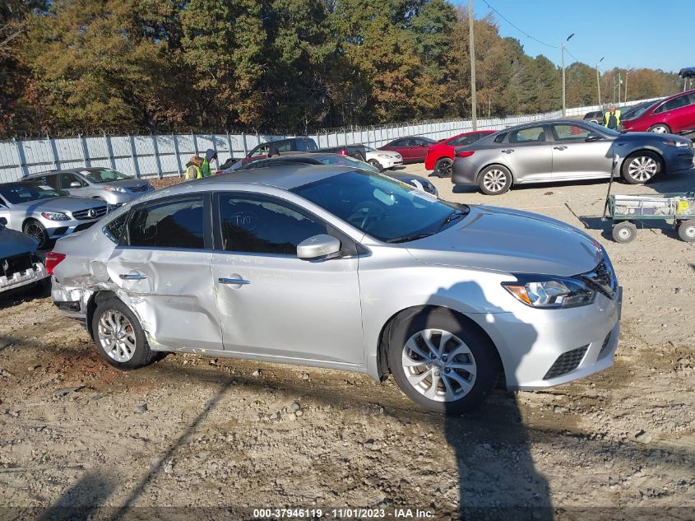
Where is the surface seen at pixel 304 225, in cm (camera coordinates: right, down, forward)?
(-31, -25, 401)

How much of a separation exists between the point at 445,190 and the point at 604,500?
12.5 metres

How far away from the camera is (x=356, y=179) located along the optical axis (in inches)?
189

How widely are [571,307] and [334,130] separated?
130 feet

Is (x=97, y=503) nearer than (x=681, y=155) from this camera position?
Yes

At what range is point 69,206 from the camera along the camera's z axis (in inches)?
460

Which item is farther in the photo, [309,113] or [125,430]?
[309,113]

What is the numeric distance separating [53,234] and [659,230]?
11049 mm

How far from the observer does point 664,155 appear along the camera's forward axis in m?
10.9

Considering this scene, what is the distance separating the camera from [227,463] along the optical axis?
3453mm

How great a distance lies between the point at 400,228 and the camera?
4.11 metres

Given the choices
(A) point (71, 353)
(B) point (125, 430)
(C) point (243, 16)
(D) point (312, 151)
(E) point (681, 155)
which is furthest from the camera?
(C) point (243, 16)

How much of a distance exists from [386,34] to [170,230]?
175ft

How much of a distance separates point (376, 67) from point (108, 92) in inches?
1168

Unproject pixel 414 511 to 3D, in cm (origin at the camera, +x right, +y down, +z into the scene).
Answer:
(35, 130, 287)

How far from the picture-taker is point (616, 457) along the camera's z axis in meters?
3.14

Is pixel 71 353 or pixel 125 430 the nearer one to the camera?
pixel 125 430

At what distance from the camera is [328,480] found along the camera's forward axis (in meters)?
3.20

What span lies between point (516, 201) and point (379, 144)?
33941mm

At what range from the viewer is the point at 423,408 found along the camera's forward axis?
3807 mm

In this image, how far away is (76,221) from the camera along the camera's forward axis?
11555 millimetres

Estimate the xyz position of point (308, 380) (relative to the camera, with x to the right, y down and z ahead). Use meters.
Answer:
(-0.32, 0.97, 4.47)

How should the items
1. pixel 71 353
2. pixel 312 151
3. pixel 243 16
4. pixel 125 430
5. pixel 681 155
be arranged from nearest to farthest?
1. pixel 125 430
2. pixel 71 353
3. pixel 681 155
4. pixel 312 151
5. pixel 243 16
